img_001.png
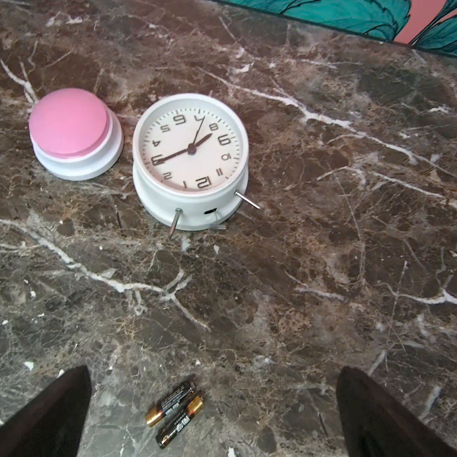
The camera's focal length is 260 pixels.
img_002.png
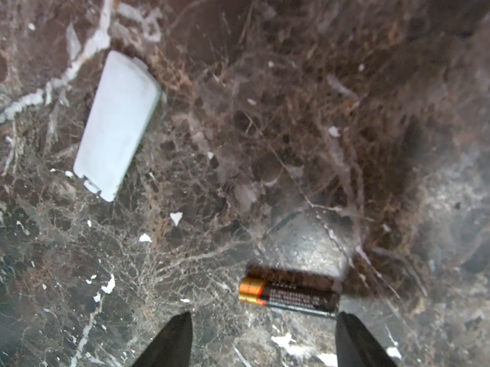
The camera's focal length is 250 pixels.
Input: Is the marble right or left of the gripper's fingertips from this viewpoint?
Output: right
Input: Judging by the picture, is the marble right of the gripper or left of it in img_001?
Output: left
